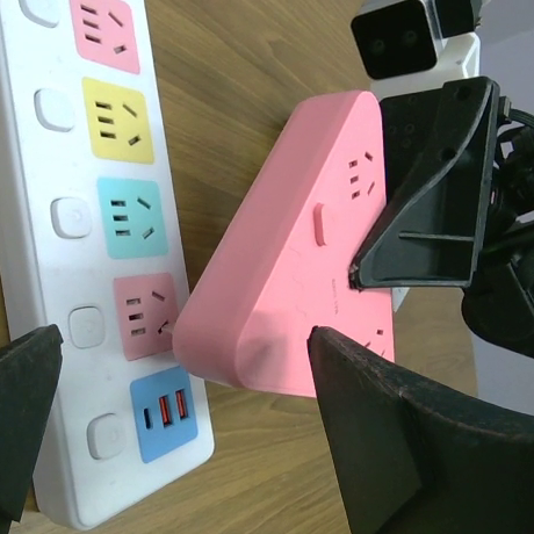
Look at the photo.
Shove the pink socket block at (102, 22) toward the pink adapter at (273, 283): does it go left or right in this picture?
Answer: right
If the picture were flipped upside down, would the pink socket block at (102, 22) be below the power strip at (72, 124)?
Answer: yes
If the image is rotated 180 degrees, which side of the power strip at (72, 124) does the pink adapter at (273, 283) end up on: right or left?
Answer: left
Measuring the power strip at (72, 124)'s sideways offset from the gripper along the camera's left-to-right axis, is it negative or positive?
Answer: negative
